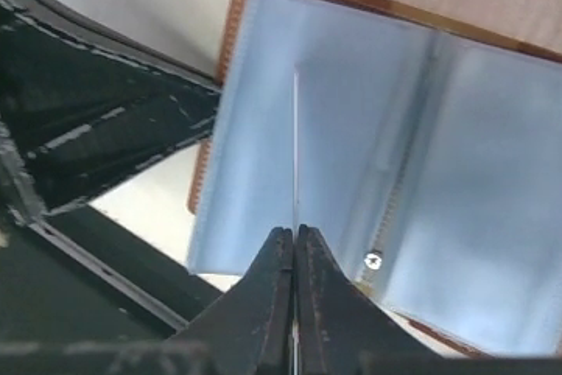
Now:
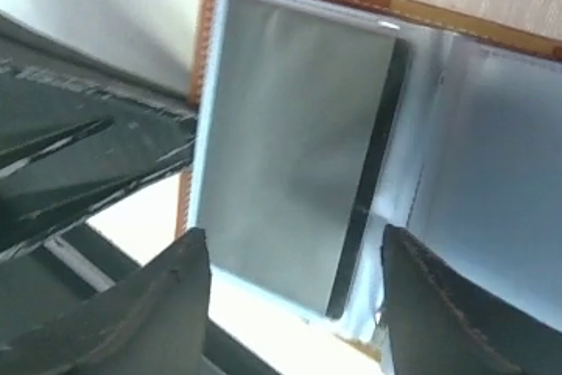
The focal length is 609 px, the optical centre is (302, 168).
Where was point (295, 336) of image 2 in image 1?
hidden
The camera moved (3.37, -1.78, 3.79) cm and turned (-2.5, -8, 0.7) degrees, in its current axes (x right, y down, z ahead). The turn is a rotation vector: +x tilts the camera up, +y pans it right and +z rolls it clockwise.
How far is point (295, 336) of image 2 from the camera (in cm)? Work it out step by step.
In image 1: hidden, so can't triangulate
Estimated depth ≈ 20.6 cm
